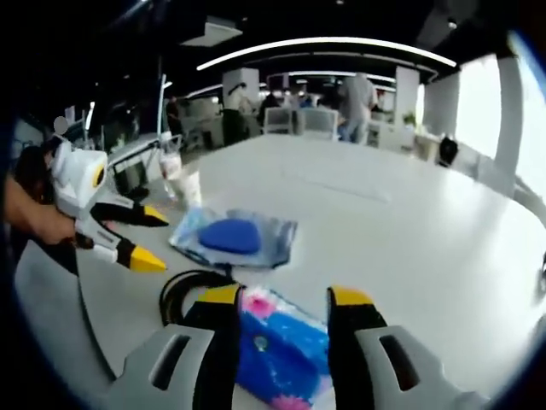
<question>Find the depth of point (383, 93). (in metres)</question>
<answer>Its depth is about 3.95 m.</answer>
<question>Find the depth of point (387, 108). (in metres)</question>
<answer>Its depth is about 4.14 m.</answer>
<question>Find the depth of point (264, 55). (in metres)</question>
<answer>Its depth is about 3.95 m.</answer>
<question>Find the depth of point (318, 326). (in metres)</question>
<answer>Its depth is about 0.16 m.</answer>
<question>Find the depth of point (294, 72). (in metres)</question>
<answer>Its depth is about 4.37 m.</answer>
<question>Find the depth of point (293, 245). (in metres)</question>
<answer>Its depth is about 0.29 m.</answer>
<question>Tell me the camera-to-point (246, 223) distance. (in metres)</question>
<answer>Maybe 0.32 m.</answer>
